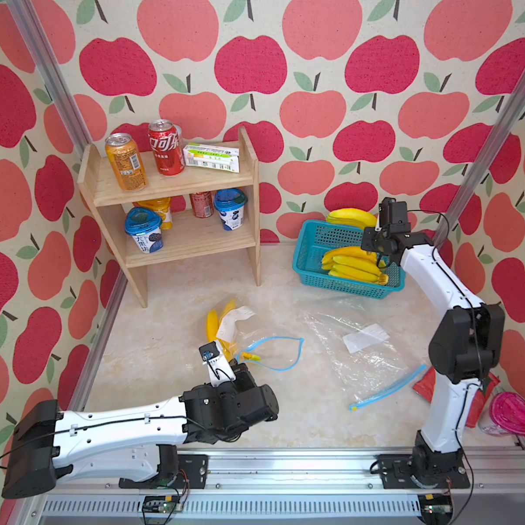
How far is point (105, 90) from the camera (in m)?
0.846
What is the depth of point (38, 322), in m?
0.771
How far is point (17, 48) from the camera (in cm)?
72.1
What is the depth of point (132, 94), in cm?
85.7
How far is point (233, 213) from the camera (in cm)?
92.6
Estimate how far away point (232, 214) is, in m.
0.924
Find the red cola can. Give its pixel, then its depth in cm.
(168, 155), 74.8 cm
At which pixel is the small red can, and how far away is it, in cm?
(202, 204), 96.2 cm
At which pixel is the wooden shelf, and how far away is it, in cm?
(190, 238), 97.4 cm
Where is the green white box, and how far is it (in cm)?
(200, 156), 78.3 cm
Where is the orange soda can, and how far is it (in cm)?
(124, 152), 66.8 cm
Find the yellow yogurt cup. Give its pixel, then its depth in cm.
(161, 206), 90.5 cm
